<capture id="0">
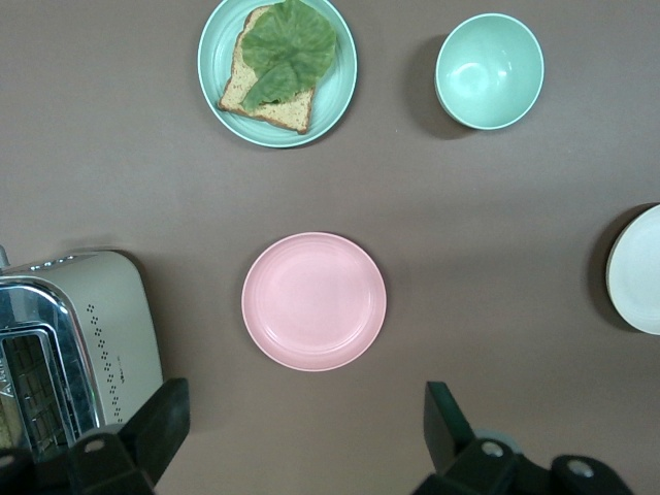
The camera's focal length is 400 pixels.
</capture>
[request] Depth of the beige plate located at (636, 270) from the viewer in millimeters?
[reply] 577
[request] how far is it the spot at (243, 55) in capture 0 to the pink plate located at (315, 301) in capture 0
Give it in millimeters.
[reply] 333
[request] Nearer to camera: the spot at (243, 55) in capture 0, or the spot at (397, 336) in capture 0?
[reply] spot at (243, 55) in capture 0
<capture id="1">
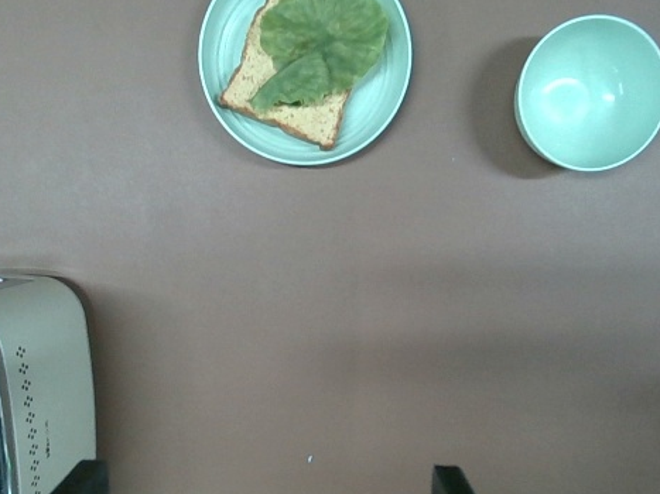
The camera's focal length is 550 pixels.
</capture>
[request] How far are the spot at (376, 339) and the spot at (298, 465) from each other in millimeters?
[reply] 157
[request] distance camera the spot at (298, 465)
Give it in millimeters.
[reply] 562
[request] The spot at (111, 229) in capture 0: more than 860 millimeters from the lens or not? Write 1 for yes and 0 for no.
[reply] 0
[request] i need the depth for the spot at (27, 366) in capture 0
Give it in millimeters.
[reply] 408
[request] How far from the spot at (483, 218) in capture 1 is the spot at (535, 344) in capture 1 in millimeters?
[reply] 143
